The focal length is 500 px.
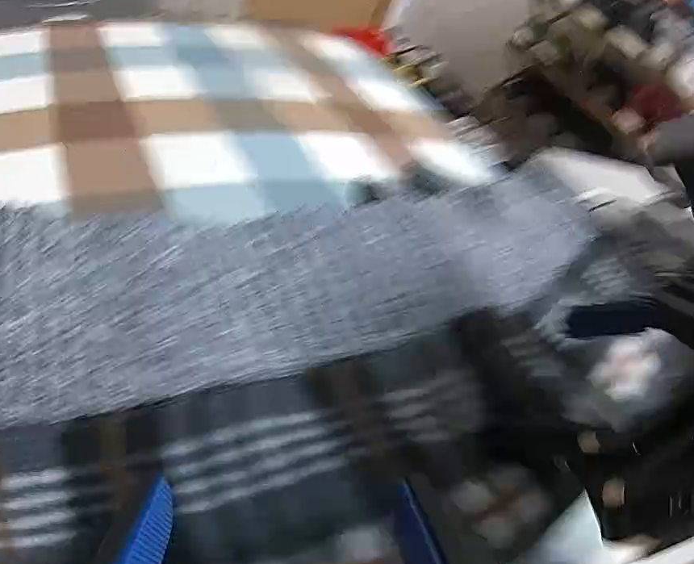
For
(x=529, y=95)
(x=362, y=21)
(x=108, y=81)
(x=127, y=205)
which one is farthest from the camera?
(x=362, y=21)

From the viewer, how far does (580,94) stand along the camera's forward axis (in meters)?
1.262

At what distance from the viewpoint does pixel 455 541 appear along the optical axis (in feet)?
0.273

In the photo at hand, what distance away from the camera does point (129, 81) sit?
378mm

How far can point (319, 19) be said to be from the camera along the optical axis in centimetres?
200.7

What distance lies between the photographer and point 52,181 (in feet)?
0.885

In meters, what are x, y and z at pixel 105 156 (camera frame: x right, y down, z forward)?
(-0.158, -0.090, 0.301)

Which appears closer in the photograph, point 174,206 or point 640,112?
point 174,206

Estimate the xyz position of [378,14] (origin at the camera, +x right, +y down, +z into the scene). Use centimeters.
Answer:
(18.4, -126.2, 211.3)

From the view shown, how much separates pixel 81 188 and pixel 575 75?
1414 mm

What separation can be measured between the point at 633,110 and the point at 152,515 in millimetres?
1427

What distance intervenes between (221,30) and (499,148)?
1224 millimetres

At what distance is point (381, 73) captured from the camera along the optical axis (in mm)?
579

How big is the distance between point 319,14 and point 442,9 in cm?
52.9

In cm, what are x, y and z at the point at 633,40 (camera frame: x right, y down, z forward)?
(75.5, -65.1, 103.3)

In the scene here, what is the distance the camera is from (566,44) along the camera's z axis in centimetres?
127.7

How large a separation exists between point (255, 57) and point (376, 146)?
0.176 meters

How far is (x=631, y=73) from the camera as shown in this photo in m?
1.123

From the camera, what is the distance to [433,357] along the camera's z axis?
0.211 m

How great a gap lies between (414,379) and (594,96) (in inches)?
53.86

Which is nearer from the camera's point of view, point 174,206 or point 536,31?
point 174,206

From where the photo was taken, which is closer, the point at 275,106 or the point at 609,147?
the point at 275,106

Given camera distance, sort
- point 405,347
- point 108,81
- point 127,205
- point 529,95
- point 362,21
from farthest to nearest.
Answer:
point 362,21
point 529,95
point 108,81
point 127,205
point 405,347
